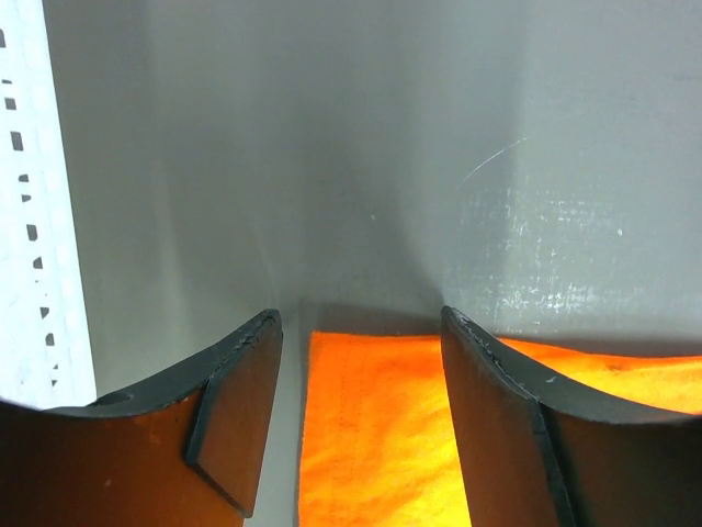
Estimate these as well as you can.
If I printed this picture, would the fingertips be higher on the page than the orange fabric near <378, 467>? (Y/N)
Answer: Y
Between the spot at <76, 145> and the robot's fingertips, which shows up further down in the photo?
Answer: the robot's fingertips
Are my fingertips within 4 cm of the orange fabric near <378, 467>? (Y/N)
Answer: N
